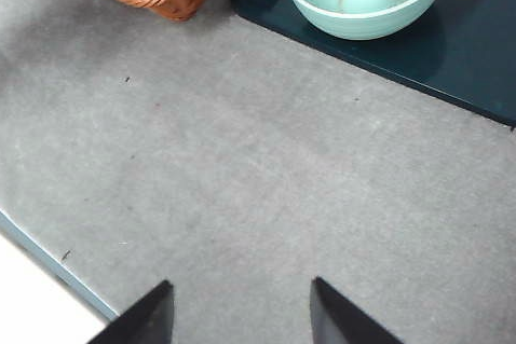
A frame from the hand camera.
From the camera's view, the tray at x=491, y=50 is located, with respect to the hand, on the right.
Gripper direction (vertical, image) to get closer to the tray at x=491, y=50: up.
